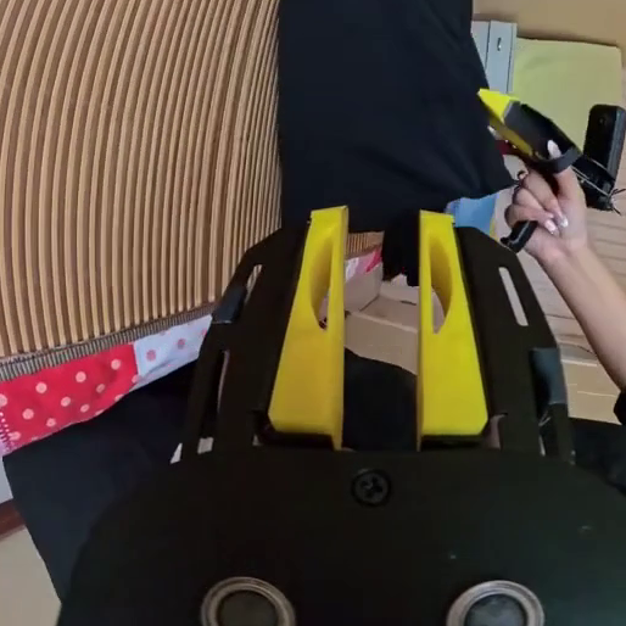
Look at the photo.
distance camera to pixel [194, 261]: 0.260 metres
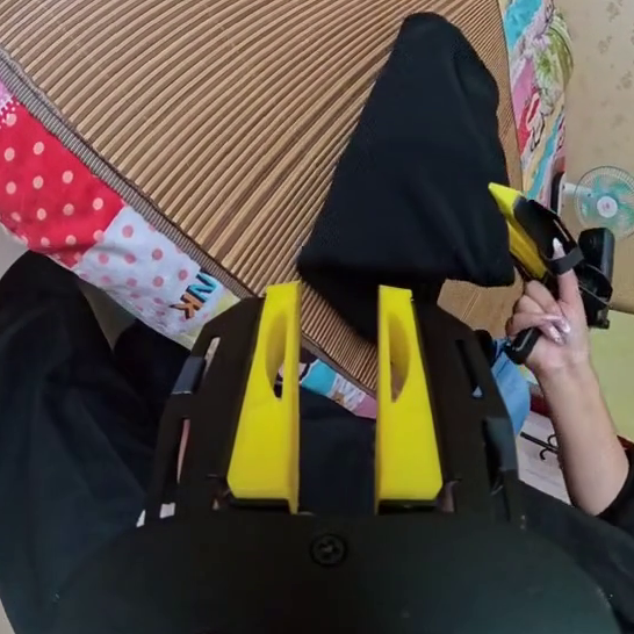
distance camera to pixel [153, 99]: 0.176 metres
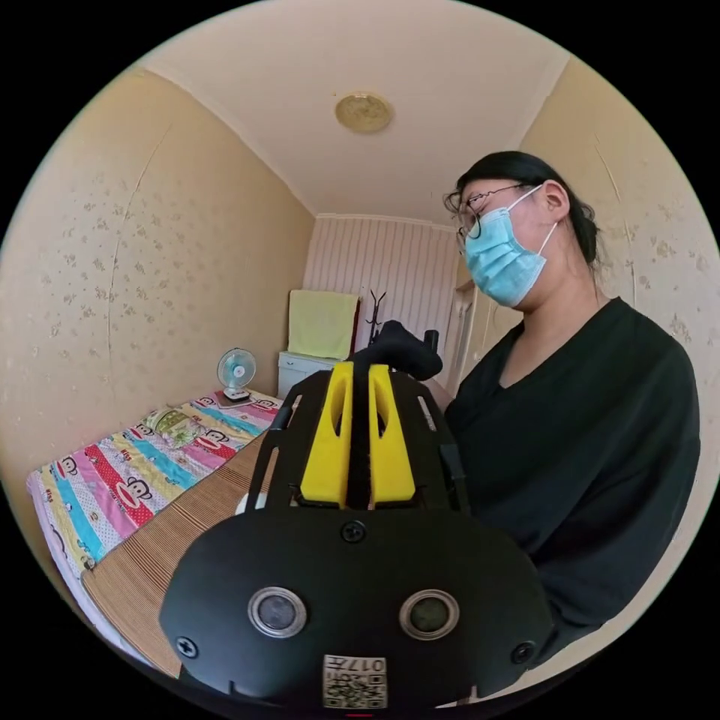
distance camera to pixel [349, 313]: 2.585 metres
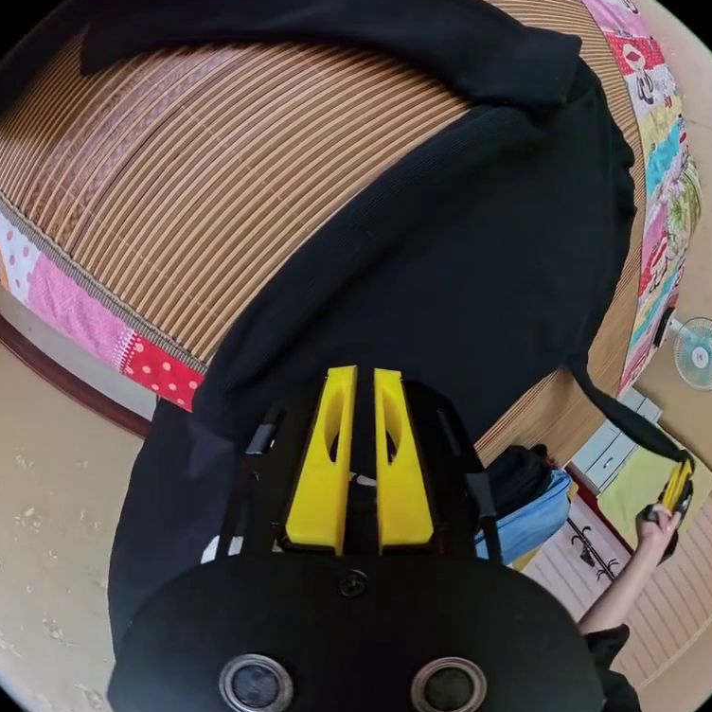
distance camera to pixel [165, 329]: 0.182 metres
